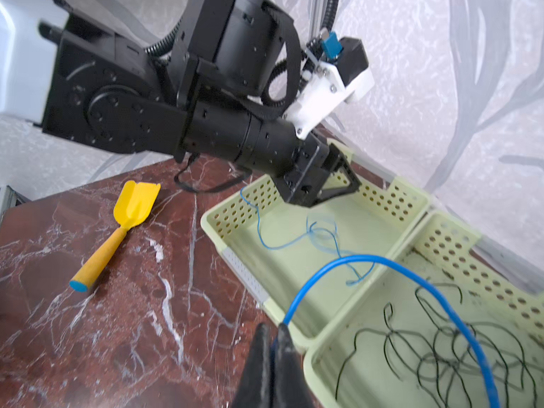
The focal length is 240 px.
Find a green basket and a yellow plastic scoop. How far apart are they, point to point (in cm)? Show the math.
Green basket: at (375, 215), depth ≈ 44.3 cm
Yellow plastic scoop: at (137, 196), depth ≈ 44.8 cm
Difference across the image ≈ 44.7 cm
Depth difference = 44.8 − 44.3 = 0.5 cm
Total distance = √(difference across the image² + depth difference²) = √(44.7² + 0.5²) = 44.7 cm
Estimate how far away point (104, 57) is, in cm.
13.6
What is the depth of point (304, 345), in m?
0.233
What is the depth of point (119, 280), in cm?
36.0
